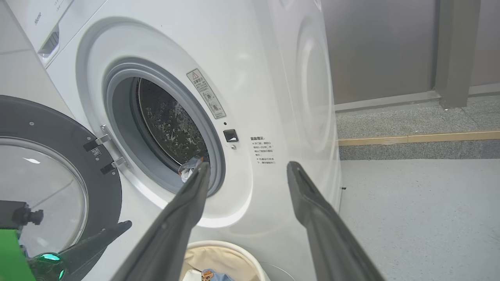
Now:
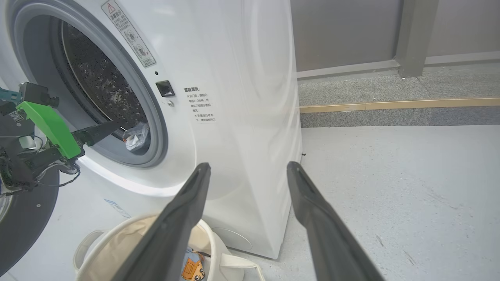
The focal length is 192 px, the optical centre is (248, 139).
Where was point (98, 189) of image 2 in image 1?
[150, 216]
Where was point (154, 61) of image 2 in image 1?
[224, 115]
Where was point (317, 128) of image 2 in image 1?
[356, 161]
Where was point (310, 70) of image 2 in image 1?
[344, 103]
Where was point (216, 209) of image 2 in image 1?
[263, 242]
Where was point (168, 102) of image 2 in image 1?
[232, 146]
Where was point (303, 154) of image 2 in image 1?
[343, 188]
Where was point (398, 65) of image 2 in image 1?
[439, 96]
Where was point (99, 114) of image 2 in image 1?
[161, 150]
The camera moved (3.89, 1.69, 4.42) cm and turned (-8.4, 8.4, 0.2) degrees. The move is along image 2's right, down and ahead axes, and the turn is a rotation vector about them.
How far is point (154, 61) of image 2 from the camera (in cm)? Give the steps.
In image 1: (224, 115)
Lens distortion: small
With the camera's turn undone = (224, 115) rotated by (8.4, -8.4, -0.2) degrees = (193, 85)
Shift in x = 193 - 154 = 39 px
Pixels from centre = 193 - 248 = -55 px
Depth = (focal length × move right - pixels from centre × move ahead) / shift = (192 × 3.89 - (-55) × 4.42) / 39 = (746.88 - (-243.1)) / 39 = 989.98 / 39 = 25.4 cm
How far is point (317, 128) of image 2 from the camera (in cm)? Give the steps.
In image 1: (356, 161)
Lens distortion: small
With the camera's turn undone = (356, 161) rotated by (8.4, -8.4, -0.2) degrees = (321, 132)
Shift in x = 321 - 317 = 4 px, too small to triangulate
Depth by eye ≈ 90.5 cm
